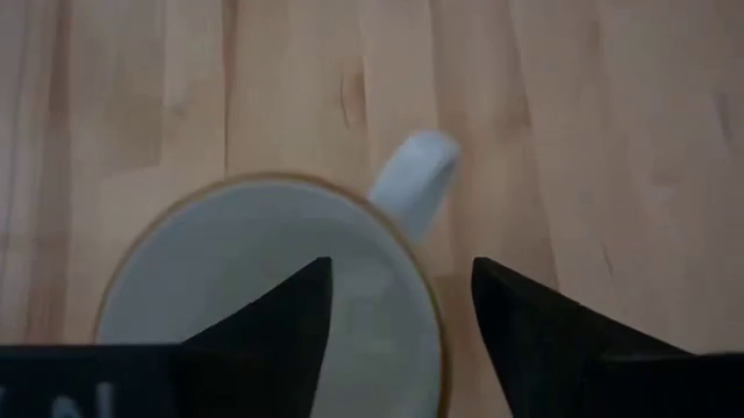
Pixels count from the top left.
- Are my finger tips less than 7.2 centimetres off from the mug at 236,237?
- Yes
